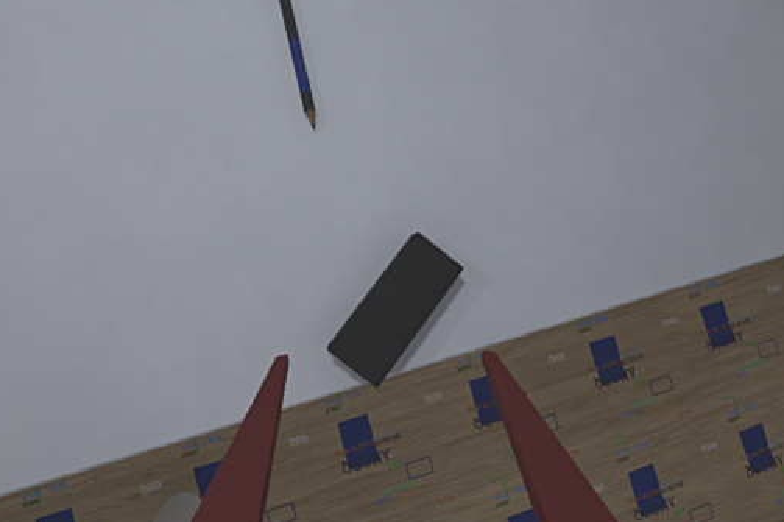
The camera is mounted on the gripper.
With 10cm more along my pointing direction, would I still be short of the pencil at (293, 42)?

yep

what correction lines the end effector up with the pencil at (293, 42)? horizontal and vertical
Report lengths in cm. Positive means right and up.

[-5.0, 9.1]

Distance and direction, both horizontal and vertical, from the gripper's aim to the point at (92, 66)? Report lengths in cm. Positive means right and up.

[-17.5, 7.9]

